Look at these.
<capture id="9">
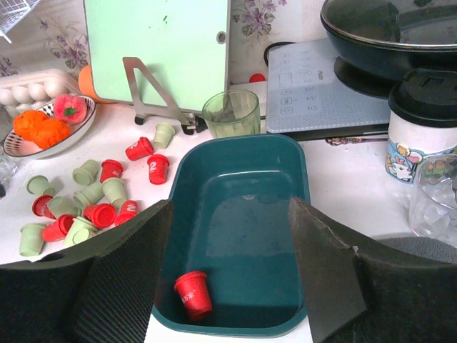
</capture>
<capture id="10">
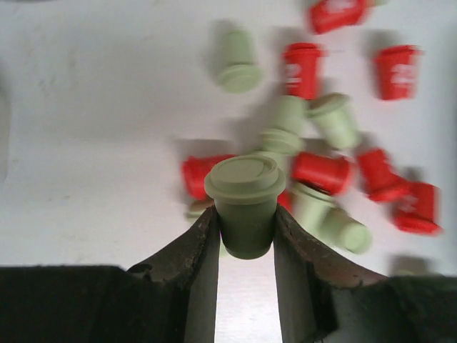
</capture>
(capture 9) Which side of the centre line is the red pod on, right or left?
left
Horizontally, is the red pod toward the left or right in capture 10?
right
